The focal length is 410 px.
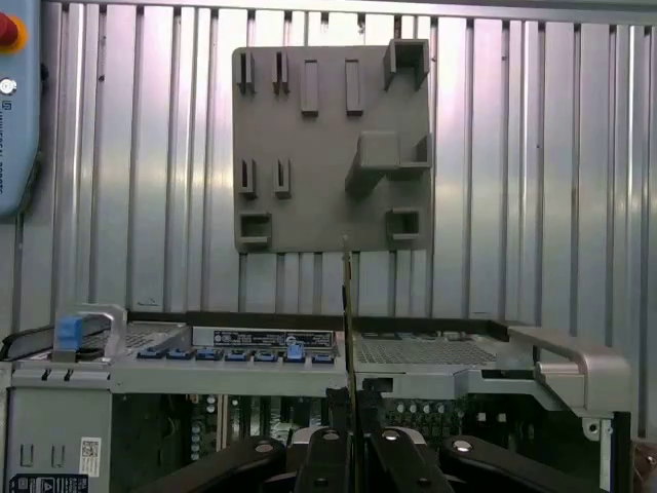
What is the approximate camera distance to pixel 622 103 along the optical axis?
442mm

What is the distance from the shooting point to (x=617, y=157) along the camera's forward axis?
44.0 centimetres

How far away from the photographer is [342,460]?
0.334 ft

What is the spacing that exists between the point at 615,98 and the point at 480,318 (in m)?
0.286

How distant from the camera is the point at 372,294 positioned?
1.416 ft

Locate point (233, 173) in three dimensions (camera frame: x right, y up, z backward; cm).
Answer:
(-10.0, 8.3, -42.7)

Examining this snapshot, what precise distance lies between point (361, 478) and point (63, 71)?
50.5cm

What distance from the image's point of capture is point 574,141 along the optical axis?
17.34 inches

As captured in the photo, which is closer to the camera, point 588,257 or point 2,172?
point 2,172

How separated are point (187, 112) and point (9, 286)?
261mm

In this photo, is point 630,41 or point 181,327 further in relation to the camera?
point 630,41

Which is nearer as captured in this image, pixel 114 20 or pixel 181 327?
pixel 181 327

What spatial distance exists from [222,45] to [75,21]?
0.519ft

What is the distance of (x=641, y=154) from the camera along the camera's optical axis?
0.441 metres

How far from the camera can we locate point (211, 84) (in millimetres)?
434

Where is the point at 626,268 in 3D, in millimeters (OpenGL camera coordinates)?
(325, -19, -437)

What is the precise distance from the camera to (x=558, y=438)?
1.068 ft

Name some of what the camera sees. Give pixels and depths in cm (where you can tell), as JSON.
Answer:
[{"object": "tray", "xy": [308, 204], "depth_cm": 42.6}, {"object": "ram", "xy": [346, 308]}, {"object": "case", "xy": [431, 352], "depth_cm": 32.4}]
